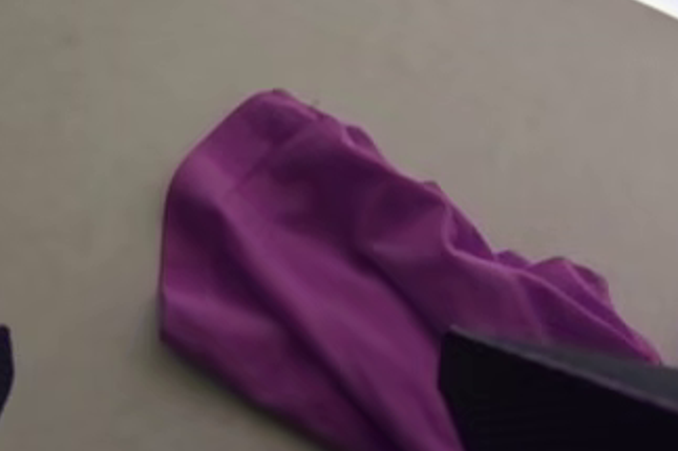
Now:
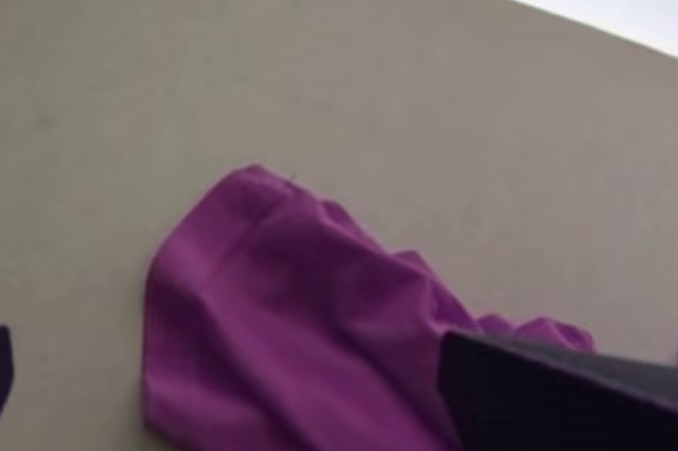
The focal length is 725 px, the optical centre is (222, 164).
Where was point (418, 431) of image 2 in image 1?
[436, 356]
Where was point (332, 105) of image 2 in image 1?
[355, 40]
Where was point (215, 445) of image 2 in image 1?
[231, 359]
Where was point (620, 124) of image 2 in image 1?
[636, 82]
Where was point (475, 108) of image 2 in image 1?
[495, 53]
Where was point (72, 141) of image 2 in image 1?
[97, 59]
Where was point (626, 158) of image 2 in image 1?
[642, 114]
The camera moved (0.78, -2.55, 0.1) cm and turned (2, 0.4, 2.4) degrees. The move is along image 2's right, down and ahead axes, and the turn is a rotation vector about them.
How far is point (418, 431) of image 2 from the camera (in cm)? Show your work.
Match in image 1: (436, 356)
Lens distortion: too large to triangulate
Estimated depth: about 27.5 cm
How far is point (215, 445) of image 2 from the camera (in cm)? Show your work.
Match in image 1: (231, 359)
Lens distortion: too large to triangulate
Estimated depth: about 26.6 cm
